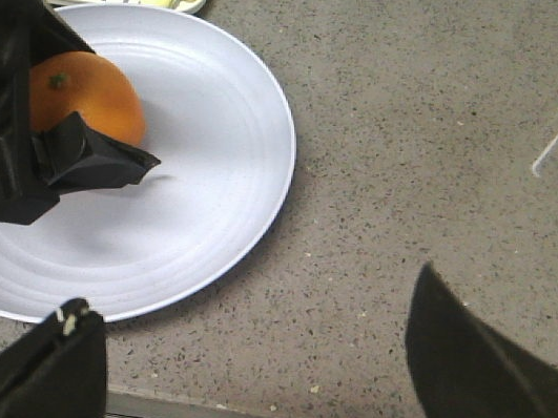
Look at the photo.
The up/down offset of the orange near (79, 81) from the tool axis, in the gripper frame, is 2.8 centimetres up.
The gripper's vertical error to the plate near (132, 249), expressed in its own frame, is 6.3 centimetres down.
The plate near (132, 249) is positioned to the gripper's left.
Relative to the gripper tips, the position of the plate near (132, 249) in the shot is higher.
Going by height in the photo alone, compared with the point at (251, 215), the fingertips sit lower.
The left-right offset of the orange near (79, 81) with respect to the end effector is 9.1 centimetres left.
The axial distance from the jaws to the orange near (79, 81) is 17.8 centimetres.
